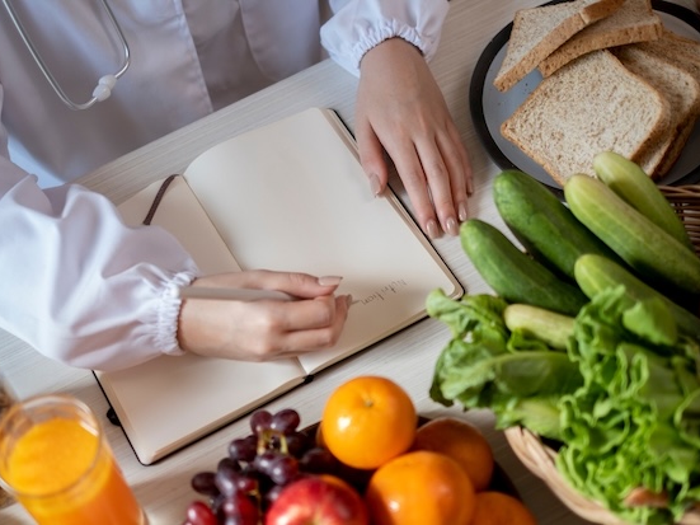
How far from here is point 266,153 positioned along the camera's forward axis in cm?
95

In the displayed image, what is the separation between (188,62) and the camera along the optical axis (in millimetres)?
1111

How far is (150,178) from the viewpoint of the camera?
962mm

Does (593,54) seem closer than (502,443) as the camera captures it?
No

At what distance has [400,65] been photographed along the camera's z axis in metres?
0.96

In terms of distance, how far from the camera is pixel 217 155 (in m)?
0.95

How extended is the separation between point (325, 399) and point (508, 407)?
9.9 inches

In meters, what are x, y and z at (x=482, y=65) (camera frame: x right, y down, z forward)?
(0.15, -0.23, 0.97)

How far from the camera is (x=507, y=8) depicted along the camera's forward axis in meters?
1.04

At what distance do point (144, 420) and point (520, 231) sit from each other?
0.39m

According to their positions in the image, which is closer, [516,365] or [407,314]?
[516,365]

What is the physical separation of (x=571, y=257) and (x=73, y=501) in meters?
0.43

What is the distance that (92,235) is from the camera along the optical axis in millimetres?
836

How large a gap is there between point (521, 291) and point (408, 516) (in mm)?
188

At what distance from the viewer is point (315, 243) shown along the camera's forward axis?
0.88 m

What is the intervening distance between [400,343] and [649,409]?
0.33m

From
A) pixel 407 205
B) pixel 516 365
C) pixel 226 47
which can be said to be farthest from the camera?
pixel 226 47

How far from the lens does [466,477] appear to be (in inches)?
23.4

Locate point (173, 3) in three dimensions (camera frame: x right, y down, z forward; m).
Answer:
(-0.22, -0.32, 1.03)

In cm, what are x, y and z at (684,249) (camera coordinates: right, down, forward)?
(26, -1, 66)

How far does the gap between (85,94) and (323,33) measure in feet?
1.05

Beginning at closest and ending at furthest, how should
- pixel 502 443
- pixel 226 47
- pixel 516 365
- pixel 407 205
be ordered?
pixel 516 365, pixel 502 443, pixel 407 205, pixel 226 47

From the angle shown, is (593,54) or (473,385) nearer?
(473,385)
